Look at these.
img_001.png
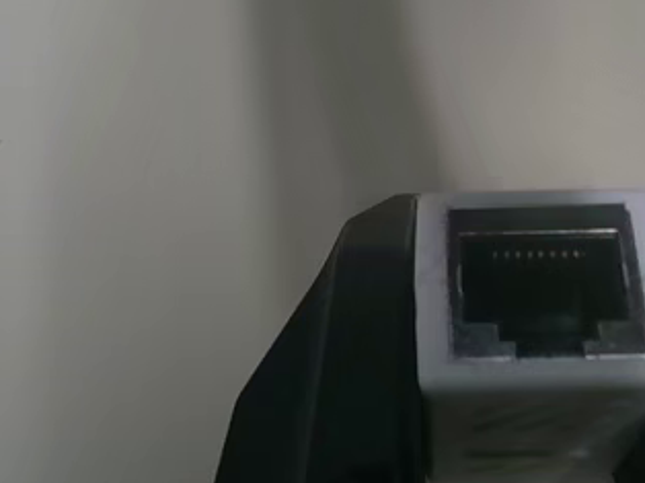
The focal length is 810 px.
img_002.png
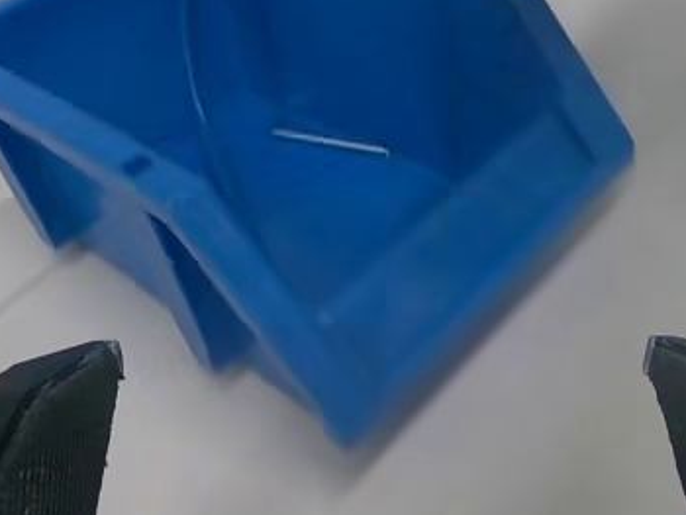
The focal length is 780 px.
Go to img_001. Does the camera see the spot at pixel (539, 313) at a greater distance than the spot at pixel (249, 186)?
No.
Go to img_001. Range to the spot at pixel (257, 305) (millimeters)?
About 104 millimeters from the camera.
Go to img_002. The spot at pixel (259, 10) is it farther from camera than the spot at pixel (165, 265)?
Yes.
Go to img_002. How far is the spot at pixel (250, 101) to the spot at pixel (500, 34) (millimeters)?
My estimate is 123 millimeters.
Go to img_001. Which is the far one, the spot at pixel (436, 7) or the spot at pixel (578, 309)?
My answer is the spot at pixel (436, 7).
